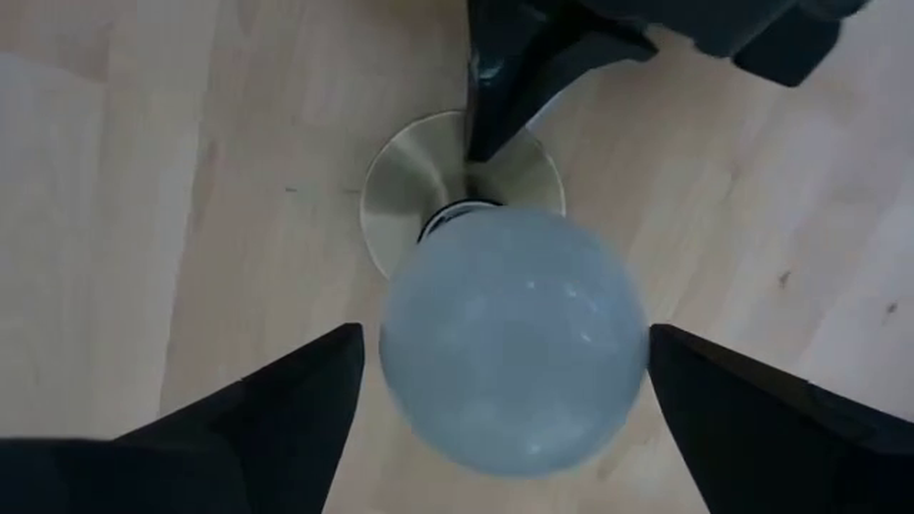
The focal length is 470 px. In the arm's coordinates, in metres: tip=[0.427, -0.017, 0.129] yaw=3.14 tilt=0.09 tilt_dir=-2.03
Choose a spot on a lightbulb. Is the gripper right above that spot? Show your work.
Lightbulb: pixel (516, 330)
Where the gripper would land: (505, 338)
Offset right in the picture ≈ 0.001 m
Offset up in the picture ≈ 0.006 m
Picture right, in the arm's axes = (cos(yaw), sin(yaw)) = (cos(3.14), sin(3.14)) = (-1.000, 0.002)
Picture up, in the arm's axes = (-sin(yaw), cos(yaw)) = (-0.002, -1.000)
Move = offset right * picture right + offset up * picture up = 0.001 * (-1.000, 0.002) + 0.006 * (-0.002, -1.000) = (-0.001, -0.006) m
Target = tip + move = (0.427, -0.017) + (-0.001, -0.006) = (0.426, -0.023) m
Distance to move = sqrt((-0.001)^2 + (-0.006)^2) = 0.006 m
Lined up (within 0.02 m)? 0.006 < 0.02, so yes
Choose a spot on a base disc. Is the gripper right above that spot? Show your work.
Base disc: pixel (420, 179)
Where the gripper would land: (505, 338)
Offset right in the picture ≈ -0.024 m
Offset up in the picture ≈ 0.024 m
Picture right, in the arm's axes = (cos(yaw), sin(yaw)) = (cos(3.14), sin(3.14)) = (-1.000, 0.002)
Picture up, in the arm's axes = (-sin(yaw), cos(yaw)) = (-0.002, -1.000)
Move = offset right * picture right + offset up * picture up = -0.024 * (-1.000, 0.002) + 0.024 * (-0.002, -1.000) = (0.024, -0.024) m
Target = tip + move = (0.427, -0.017) + (0.024, -0.024) = (0.451, -0.041) m
Distance to move = sqrt(0.024^2 + (-0.024)^2) = 0.034 m
Lined up (within 0.02 m)? 0.034 >= 0.02, so no
